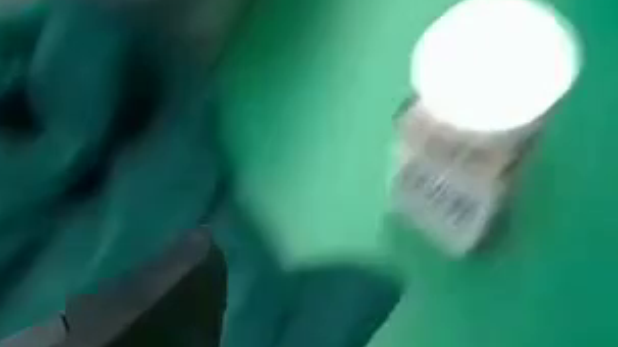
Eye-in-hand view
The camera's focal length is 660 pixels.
1. Could you estimate how far the surface at x=143, y=52 is from the camera?
[1] 6.6cm [2] 28.0cm [3] 57.7cm [4] 13.6cm
[2] 28.0cm
2. Taking 51cm as the threshold, is the surface at x=21, y=280 beyond it from the camera?
[1] Yes [2] No
[2] No
3. If you stretched a string from the surface at x=1, y=123 straight to the surface at x=282, y=258, how long would it be?
[1] 2.5cm [2] 5.5cm [3] 11.9cm
[3] 11.9cm
4. How far away does the surface at x=221, y=72 sit from the point where this was shot?
[1] 11.9cm [2] 32.9cm [3] 19.8cm [4] 7.2cm
[2] 32.9cm
